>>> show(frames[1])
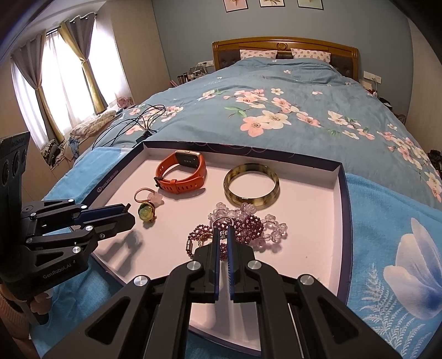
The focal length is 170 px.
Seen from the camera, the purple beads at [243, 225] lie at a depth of 14 cm.
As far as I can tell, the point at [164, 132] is 47 cm from the camera.
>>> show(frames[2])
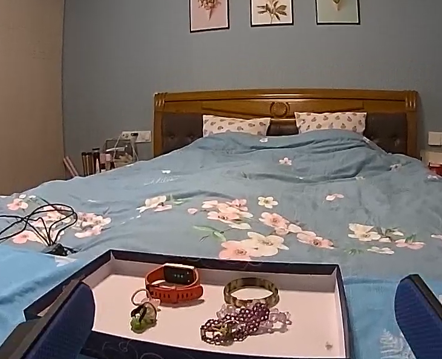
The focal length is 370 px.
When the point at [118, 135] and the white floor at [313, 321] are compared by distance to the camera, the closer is the white floor at [313, 321].
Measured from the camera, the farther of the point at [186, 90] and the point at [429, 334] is the point at [186, 90].
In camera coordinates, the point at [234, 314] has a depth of 35 cm.
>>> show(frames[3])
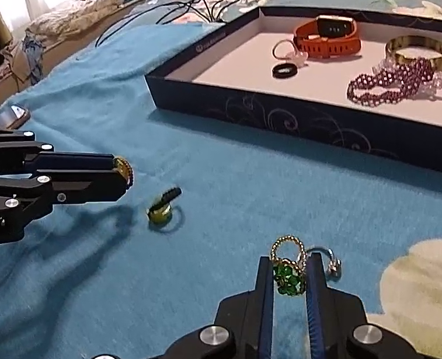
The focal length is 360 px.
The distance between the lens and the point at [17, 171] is 21 cm.
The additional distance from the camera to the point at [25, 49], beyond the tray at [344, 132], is 161 cm.
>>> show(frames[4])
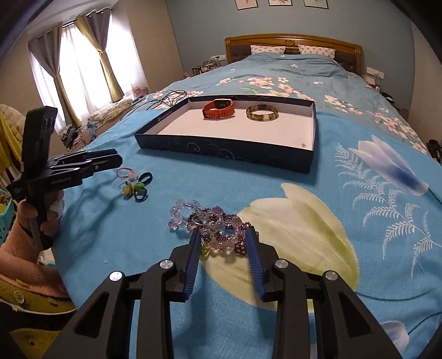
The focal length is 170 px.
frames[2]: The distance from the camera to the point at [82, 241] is 89 cm.
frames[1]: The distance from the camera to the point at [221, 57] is 169 cm.
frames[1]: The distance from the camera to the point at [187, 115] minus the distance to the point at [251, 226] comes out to 37 cm.
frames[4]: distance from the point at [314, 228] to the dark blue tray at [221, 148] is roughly 14 cm
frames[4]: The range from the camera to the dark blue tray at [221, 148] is 21 cm.
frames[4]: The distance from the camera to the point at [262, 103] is 31 cm.
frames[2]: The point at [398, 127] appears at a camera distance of 212 cm.
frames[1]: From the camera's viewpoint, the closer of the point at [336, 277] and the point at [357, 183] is the point at [336, 277].
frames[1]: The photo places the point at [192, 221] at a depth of 17 cm.
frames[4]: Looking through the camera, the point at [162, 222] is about 17 cm away.
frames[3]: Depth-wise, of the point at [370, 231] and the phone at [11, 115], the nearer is the point at [370, 231].
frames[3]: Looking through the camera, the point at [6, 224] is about 14 cm away.
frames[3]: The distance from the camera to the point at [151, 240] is 20 cm.
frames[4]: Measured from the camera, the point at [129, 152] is 29 cm away.
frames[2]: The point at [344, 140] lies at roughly 198 cm from the camera.
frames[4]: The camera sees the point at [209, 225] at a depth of 14 cm.
